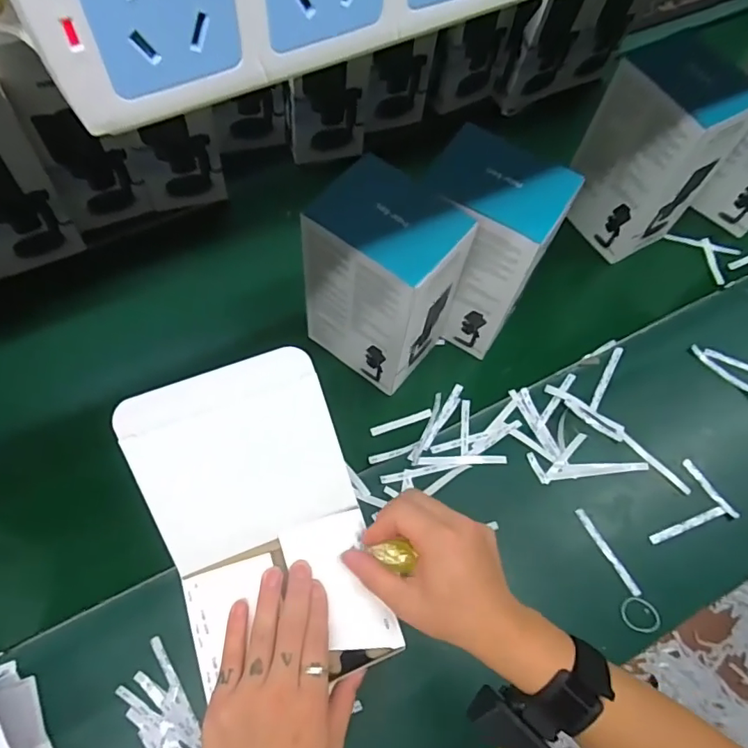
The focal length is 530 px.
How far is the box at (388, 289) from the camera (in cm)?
64.1
